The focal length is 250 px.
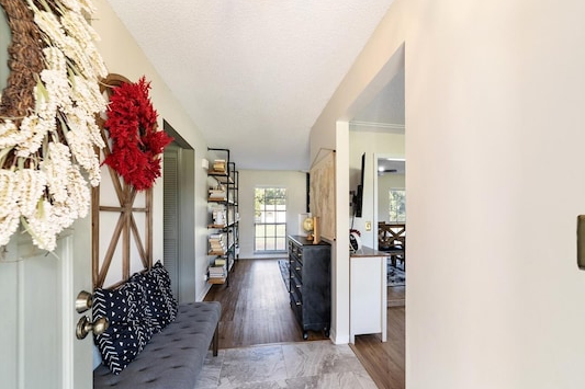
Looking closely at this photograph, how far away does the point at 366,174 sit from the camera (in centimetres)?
325

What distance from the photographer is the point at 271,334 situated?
2675mm

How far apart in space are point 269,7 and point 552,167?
1.59 meters

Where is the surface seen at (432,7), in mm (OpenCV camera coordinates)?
(622, -814, 1104)

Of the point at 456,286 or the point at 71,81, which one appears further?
the point at 456,286

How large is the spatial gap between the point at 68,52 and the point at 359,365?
98.8 inches

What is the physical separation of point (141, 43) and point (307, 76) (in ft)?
4.07

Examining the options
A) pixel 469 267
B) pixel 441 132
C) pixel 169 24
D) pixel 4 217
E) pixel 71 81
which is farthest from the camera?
pixel 169 24

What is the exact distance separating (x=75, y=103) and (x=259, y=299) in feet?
12.1

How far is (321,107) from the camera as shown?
9.57ft

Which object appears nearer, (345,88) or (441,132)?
(441,132)

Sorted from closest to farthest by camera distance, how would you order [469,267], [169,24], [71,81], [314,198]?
[71,81] < [469,267] < [169,24] < [314,198]

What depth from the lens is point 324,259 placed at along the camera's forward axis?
2673 mm

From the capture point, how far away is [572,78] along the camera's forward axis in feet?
1.82

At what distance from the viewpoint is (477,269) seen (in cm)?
80

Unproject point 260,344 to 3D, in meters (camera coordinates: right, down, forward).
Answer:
(-0.30, 1.51, 2.46)

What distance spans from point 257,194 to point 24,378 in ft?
22.6

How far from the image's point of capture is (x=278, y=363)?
2.11 m

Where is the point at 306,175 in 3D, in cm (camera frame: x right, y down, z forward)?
(48, -52, 745)

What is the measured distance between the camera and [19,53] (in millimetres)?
593

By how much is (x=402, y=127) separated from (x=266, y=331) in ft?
9.75

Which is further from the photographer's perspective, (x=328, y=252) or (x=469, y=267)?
(x=328, y=252)

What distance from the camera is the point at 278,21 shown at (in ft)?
5.37
